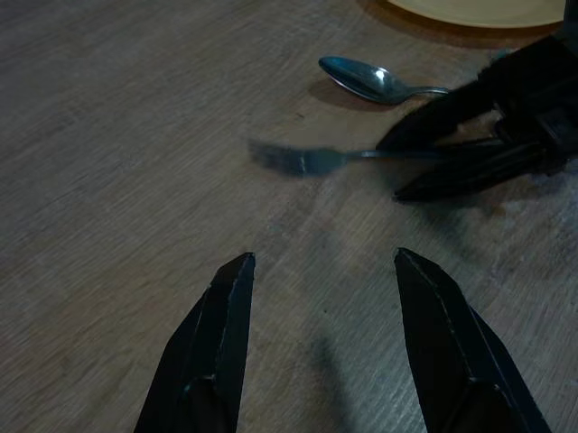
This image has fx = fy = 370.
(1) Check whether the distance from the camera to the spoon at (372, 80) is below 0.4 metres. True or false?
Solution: true
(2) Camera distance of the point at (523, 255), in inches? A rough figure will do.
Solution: The depth is 8 inches.
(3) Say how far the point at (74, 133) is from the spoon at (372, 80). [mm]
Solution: Looks like 207 millimetres.
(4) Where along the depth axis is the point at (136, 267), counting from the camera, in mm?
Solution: 189 millimetres, roughly.
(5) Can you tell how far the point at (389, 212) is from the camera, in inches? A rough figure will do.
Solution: Its depth is about 8 inches.
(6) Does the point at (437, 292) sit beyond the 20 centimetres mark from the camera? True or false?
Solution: false
